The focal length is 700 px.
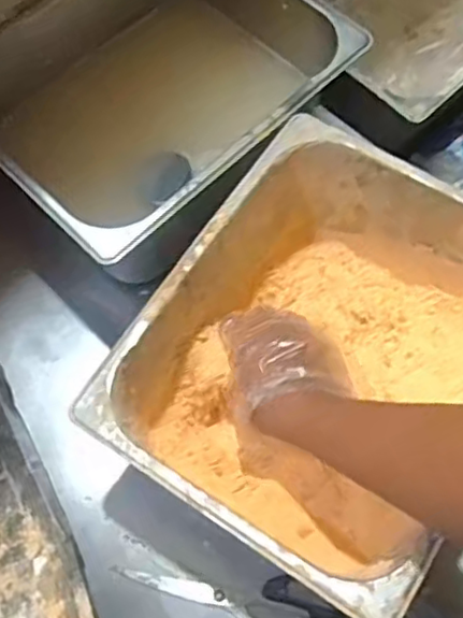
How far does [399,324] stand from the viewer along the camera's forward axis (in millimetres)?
670

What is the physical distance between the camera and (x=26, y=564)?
1.847 feet

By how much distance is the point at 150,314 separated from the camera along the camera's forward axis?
0.53 m

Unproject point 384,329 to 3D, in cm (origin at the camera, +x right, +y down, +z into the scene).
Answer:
(14.3, 1.9, 66.2)

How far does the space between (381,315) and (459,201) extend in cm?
14.2

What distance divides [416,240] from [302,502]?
251 millimetres

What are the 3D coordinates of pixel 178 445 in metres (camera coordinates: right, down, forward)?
(-0.047, 0.121, 0.618)

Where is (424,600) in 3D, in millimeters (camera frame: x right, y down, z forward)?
(159, 240, 577)

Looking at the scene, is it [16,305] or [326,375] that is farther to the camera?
[16,305]

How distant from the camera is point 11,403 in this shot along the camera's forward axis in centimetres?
62.6

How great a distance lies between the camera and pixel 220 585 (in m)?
0.59

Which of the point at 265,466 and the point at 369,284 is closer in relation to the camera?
the point at 265,466

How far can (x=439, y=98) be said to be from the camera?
0.86 metres

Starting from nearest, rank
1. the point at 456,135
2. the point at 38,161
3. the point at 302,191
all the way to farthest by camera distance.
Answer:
the point at 302,191 → the point at 38,161 → the point at 456,135

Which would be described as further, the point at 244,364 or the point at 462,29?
the point at 462,29

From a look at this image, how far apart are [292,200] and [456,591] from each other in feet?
1.19

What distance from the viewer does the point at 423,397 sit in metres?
0.61

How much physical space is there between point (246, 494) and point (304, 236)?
0.841 feet

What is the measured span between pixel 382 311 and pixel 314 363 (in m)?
0.14

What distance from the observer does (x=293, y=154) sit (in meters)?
0.60

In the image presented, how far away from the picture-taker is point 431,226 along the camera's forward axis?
23.90 inches

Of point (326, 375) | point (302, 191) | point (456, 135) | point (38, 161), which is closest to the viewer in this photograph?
point (326, 375)

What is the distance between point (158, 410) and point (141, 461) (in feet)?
0.41
